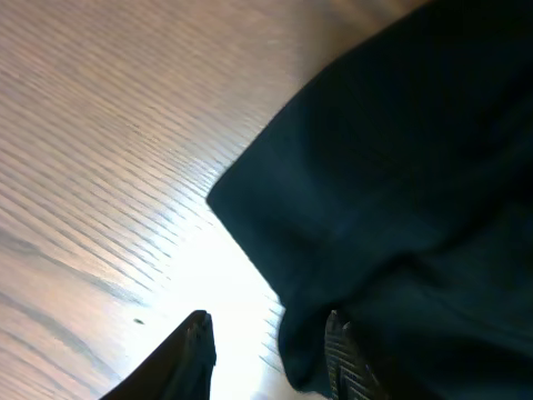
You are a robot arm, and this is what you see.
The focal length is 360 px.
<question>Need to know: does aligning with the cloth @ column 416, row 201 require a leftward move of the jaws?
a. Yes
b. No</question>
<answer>b. No</answer>
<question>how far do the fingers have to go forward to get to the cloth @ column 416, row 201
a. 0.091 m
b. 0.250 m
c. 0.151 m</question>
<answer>a. 0.091 m</answer>
